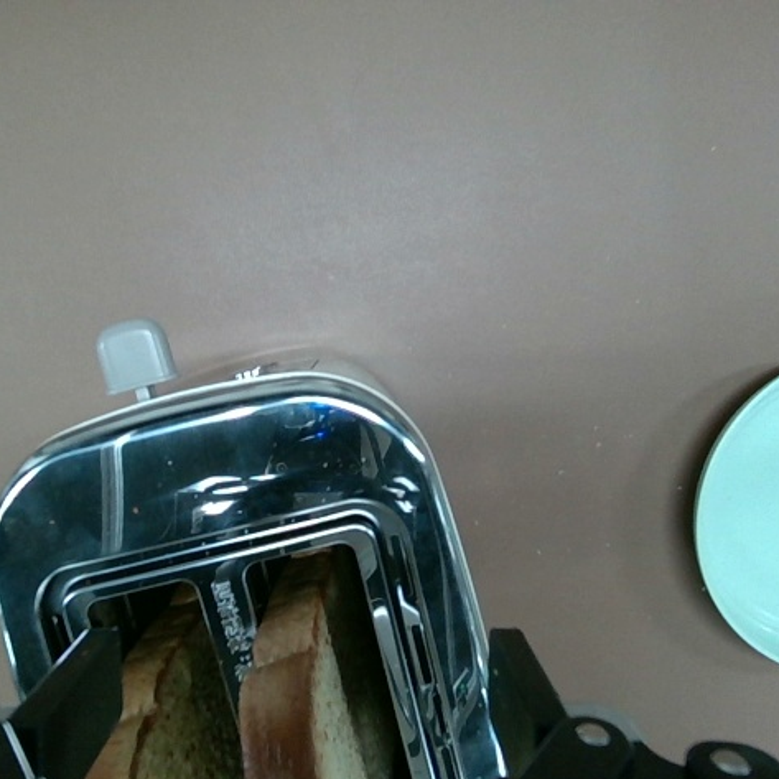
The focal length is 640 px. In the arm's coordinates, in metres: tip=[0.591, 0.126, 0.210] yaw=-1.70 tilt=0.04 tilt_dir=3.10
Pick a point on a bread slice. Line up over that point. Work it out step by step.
Bread slice: pixel (317, 723)
Going straight down, the gripper lands at: (315, 567)
Offset right in the picture ~ 0.002 m
Offset up in the picture ~ -0.027 m
Picture right, in the arm's axes = (cos(yaw), sin(yaw)) = (cos(-1.70), sin(-1.70)) = (-0.129, -0.992)
Picture up, in the arm's axes = (-sin(yaw), cos(yaw)) = (0.992, -0.129)
Move = offset right * picture right + offset up * picture up = 0.002 * (-0.129, -0.992) + (-0.027) * (0.992, -0.129) = (-0.027, 0.001) m
New position = tip + move = (0.591, 0.126) + (-0.027, 0.001) = (0.564, 0.127) m
Length of the move = sqrt((-0.027)**2 + 0.001**2) = 0.027 m
Already lined up (within 0.02 m)? 0.027 >= 0.02, so no
